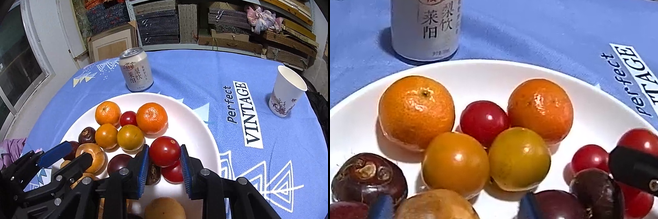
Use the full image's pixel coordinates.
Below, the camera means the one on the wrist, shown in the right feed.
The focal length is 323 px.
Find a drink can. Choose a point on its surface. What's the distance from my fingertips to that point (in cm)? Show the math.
Where the fingertips would meet: at (454, 205), depth ≈ 13.1 cm
Drink can: at (426, 12), depth ≈ 25.5 cm
Ahead = object depth - fingertip depth = 25.5 - 13.1 = 12.4 cm
Right of the fingertips ≈ -2.3 cm
Down from the fingertips ≈ -12.4 cm
Distance = √(ahead² + right² + down²) = √(12.4² + (-2.3)² + (-12.4)²) = 17.7 cm
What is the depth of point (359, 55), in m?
0.294
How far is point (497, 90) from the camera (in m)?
0.238
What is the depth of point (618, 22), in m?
0.406
